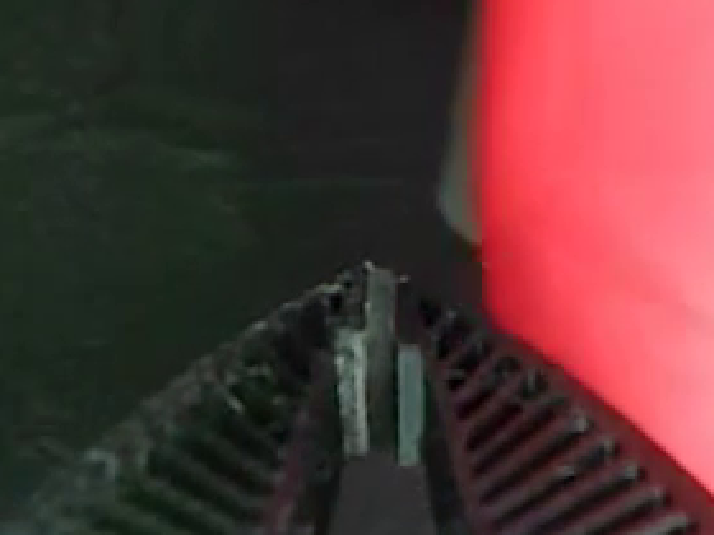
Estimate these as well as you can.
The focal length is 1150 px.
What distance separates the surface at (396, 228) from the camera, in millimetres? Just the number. 208
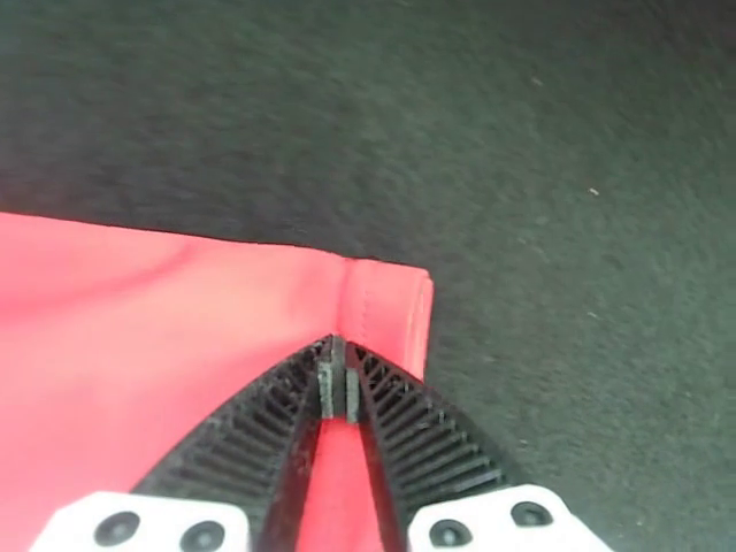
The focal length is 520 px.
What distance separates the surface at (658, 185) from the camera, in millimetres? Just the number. 146
